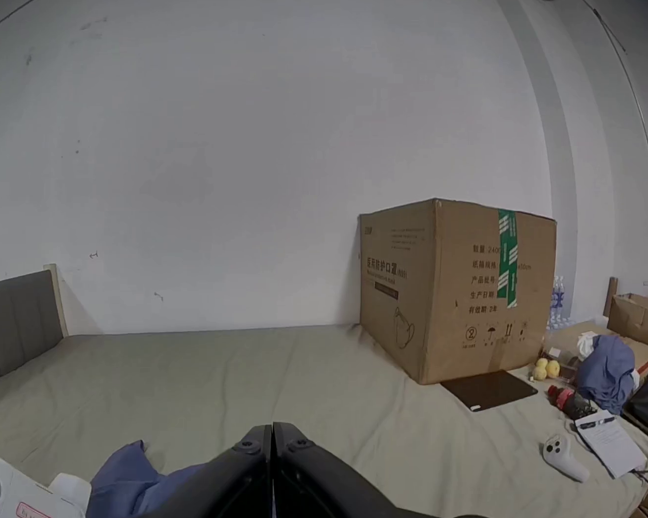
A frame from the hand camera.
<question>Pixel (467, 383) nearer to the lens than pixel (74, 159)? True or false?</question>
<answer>true</answer>
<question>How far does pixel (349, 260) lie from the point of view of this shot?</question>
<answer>about 1.273 meters</answer>
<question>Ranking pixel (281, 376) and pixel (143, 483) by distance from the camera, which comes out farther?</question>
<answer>pixel (281, 376)</answer>
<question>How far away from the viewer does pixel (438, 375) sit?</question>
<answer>about 0.712 meters</answer>
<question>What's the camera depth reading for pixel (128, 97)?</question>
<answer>about 1.000 meters</answer>
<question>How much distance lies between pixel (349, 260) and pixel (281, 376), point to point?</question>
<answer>about 0.670 meters</answer>
